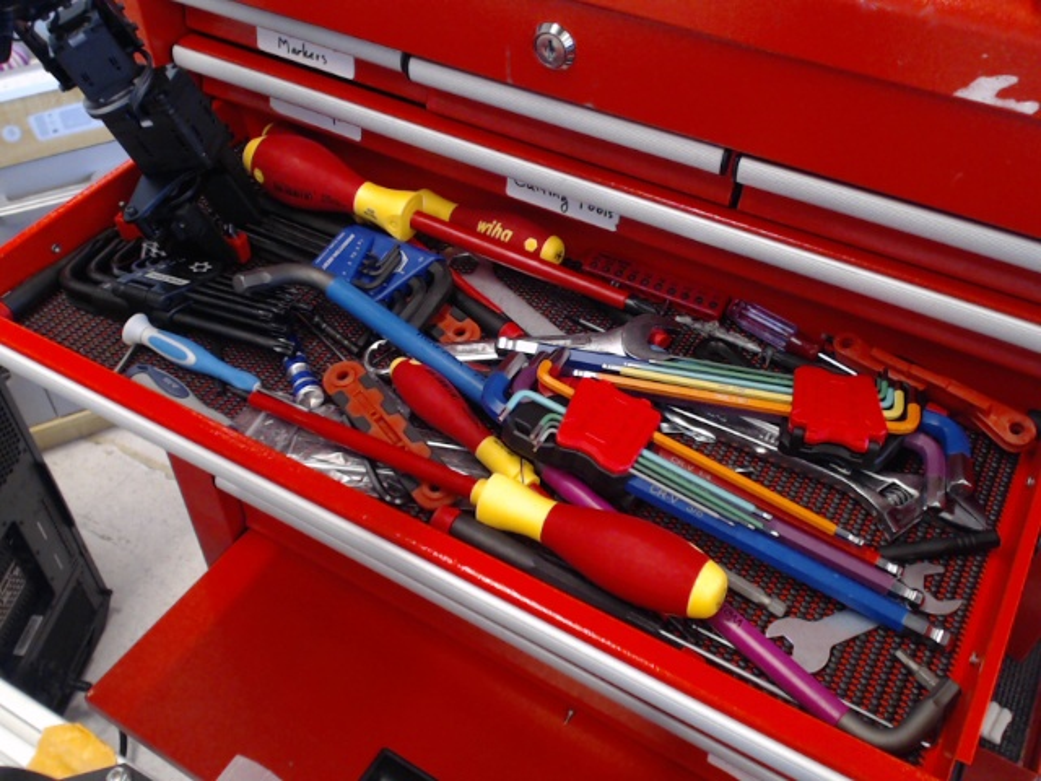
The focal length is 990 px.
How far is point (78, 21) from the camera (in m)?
0.493
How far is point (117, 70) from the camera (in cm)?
49.8
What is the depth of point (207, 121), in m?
0.523
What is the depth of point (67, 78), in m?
0.502
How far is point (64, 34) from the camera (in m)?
0.488
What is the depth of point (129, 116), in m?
0.508
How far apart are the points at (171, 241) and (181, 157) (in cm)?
4.6
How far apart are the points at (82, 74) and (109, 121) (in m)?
0.028
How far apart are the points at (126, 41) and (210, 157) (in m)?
0.068
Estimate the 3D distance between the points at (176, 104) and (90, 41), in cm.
4.8
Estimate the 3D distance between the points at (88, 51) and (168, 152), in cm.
6.0
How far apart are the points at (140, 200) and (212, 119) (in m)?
0.057
